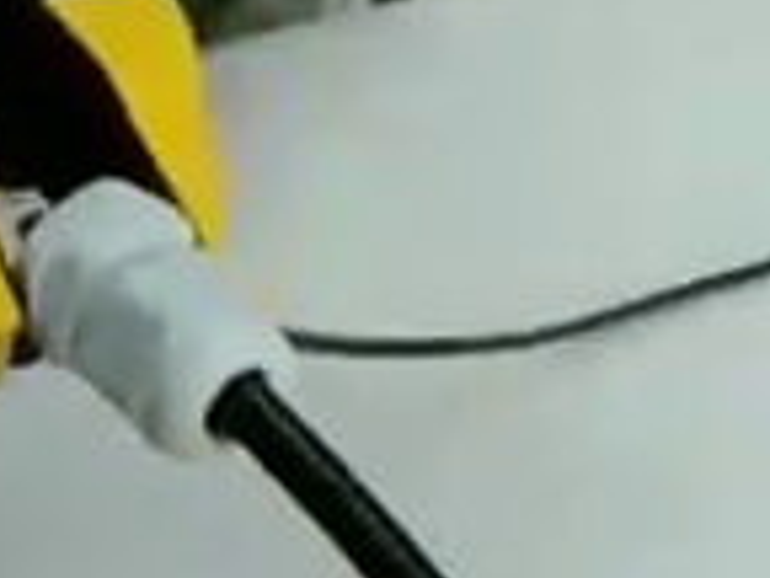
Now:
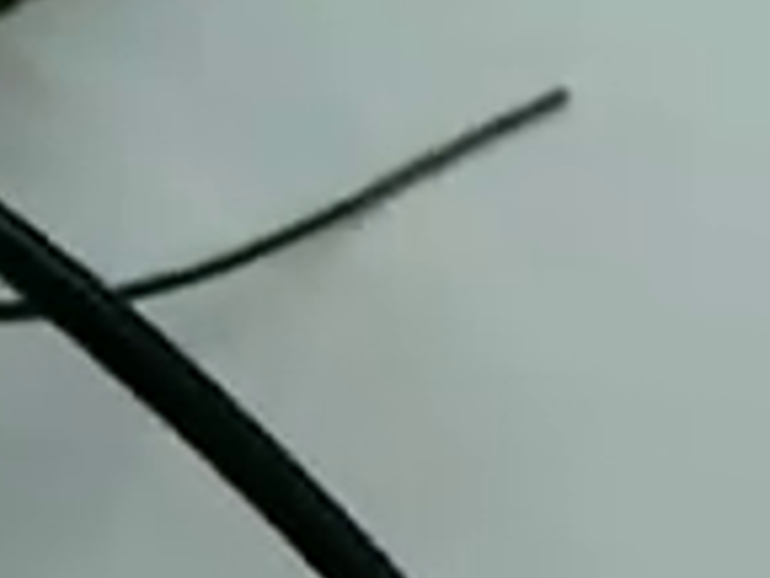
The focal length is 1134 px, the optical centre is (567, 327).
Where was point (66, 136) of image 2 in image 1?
[289, 187]
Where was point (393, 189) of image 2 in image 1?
[585, 338]
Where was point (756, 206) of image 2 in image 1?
out of view
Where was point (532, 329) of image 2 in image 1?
[687, 521]
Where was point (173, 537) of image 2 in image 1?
out of view
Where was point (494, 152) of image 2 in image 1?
[692, 329]
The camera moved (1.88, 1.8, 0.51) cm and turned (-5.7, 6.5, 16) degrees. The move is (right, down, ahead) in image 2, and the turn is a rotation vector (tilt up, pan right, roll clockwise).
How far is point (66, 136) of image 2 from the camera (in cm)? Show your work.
In image 1: (289, 187)
Lens distortion: too large to triangulate
Estimated depth ≈ 47.7 cm
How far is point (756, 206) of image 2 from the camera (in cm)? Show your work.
In image 1: out of view, so can't triangulate
Estimated depth ≈ 37.2 cm
